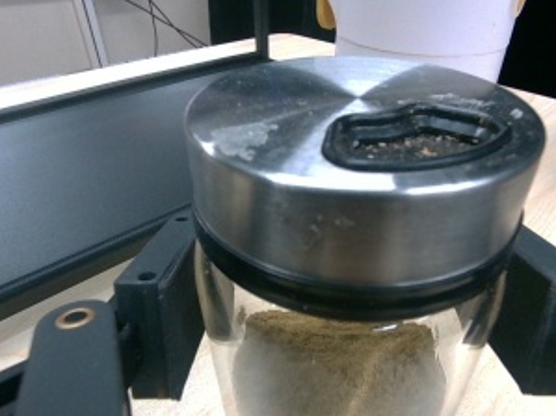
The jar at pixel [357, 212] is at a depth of 5.0cm.
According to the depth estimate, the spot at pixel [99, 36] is 132.0cm from the camera.
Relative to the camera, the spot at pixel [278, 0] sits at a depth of 122.6cm.
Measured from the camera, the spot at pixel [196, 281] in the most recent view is 8.3cm away.
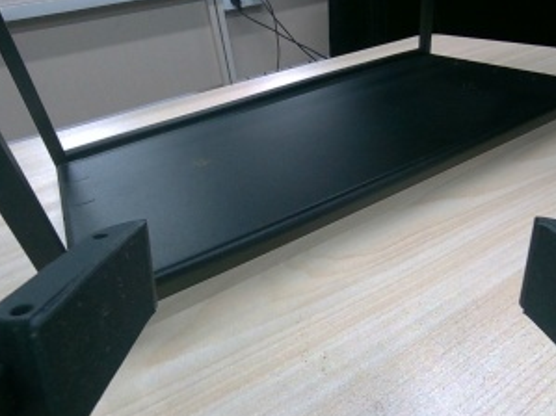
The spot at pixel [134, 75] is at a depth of 132.9cm.
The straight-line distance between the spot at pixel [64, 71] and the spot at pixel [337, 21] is 90.0cm.
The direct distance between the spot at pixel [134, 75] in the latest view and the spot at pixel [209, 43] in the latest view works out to 28.0cm.
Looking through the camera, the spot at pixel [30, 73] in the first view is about 123.9cm away.
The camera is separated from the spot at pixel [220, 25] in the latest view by 140.0cm.
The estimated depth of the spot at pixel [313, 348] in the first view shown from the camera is 6.3cm.
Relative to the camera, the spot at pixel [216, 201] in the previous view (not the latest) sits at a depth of 6.1cm.
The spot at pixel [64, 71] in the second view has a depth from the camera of 123.4cm.
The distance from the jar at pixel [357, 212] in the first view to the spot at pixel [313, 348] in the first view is 2.5cm.
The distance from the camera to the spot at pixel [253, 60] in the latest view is 152.2cm.
